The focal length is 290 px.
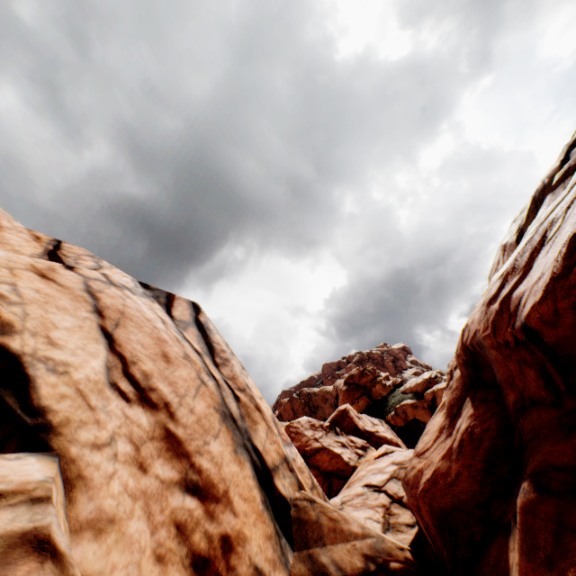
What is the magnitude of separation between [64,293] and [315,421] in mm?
23713

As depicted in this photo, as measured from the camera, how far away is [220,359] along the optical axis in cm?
1178

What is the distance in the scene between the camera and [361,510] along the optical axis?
12.6 metres

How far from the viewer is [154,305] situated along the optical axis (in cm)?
1049

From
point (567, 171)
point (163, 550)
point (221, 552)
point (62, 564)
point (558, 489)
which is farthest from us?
point (567, 171)

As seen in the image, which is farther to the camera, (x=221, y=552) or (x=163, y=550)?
(x=221, y=552)

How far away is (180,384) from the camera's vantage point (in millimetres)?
8273

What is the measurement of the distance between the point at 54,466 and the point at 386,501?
14.0m

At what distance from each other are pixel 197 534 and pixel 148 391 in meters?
3.21

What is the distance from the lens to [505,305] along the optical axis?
630 cm

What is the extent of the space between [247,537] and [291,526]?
93.0 inches

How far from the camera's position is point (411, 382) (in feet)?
170

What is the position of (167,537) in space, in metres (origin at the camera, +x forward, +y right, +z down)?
(5.27, -2.20, 4.57)

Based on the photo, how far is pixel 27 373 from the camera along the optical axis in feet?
14.8

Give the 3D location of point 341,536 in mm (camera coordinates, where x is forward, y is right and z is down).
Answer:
(8453, 1572, 7304)

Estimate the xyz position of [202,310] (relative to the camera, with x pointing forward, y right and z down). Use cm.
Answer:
(1306, -390, 104)

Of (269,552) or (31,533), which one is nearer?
(31,533)

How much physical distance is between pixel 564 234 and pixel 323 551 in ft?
31.7

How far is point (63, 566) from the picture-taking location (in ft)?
7.98

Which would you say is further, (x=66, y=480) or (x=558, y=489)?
(x=558, y=489)

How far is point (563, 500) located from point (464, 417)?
168 inches

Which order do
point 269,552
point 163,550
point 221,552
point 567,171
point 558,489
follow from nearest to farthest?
1. point 558,489
2. point 163,550
3. point 221,552
4. point 269,552
5. point 567,171

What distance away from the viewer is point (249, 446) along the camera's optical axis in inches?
371
